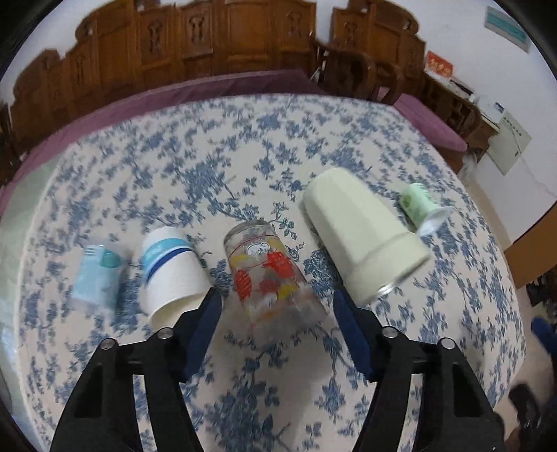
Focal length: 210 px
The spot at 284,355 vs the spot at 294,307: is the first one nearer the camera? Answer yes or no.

No.

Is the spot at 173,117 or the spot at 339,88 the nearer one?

spot at 173,117

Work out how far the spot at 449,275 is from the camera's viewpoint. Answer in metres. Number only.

0.240

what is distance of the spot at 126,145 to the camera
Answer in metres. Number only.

0.331

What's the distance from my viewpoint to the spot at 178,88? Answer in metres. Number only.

0.740

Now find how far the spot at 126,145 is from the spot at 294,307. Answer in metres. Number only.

0.443

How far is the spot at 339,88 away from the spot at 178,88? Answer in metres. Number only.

0.716

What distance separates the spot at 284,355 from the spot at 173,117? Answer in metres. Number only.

0.494

